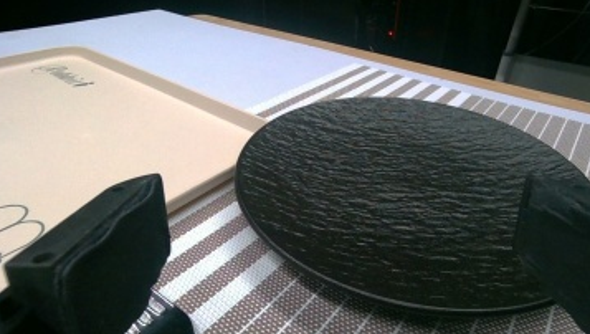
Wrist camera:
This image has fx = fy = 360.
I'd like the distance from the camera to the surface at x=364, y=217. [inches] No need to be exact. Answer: 8 in
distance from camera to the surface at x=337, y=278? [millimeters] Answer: 150 mm
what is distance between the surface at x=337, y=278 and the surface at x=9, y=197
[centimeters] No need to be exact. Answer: 21 cm
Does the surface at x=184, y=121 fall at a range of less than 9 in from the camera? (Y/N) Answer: N
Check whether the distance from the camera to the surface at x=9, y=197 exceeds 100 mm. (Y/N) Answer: Y
